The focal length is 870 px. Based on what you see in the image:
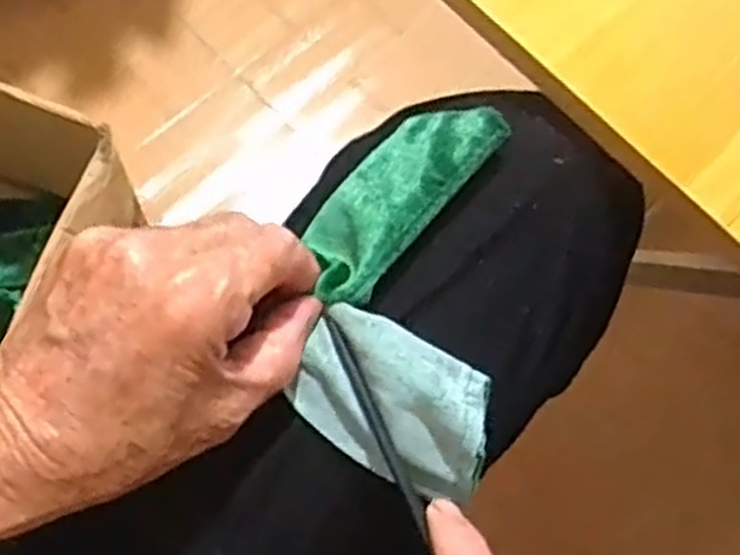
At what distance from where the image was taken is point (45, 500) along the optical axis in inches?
10.49

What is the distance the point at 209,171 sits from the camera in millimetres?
912

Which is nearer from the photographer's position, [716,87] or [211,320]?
[211,320]

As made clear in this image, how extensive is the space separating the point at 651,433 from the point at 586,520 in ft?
0.339

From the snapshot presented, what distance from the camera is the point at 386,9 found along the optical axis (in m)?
0.951

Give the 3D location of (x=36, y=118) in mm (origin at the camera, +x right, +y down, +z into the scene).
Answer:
(-286, -136, 741)

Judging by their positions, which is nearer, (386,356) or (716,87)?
(386,356)

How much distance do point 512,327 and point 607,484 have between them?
53.9 cm

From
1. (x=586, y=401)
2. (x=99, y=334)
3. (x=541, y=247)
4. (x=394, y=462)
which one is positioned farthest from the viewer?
(x=586, y=401)

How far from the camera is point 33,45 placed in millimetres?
900

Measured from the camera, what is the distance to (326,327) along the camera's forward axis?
0.330 meters

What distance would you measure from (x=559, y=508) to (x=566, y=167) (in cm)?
54.2

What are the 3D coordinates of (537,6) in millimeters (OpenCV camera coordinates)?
(70, -113, 366)

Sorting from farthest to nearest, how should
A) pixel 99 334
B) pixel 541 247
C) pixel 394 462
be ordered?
pixel 541 247 > pixel 394 462 > pixel 99 334

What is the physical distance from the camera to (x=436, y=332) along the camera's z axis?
344mm

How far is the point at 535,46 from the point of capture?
36.2 cm

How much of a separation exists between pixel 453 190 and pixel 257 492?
13.6cm

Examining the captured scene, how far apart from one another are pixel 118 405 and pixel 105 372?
0.011 meters

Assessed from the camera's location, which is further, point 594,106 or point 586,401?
point 586,401

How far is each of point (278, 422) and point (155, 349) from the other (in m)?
0.078

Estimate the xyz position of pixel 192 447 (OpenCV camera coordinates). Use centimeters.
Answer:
(-5.8, 5.6, 28.5)

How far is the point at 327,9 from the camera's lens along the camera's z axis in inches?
37.62

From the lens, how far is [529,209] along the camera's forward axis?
352 millimetres
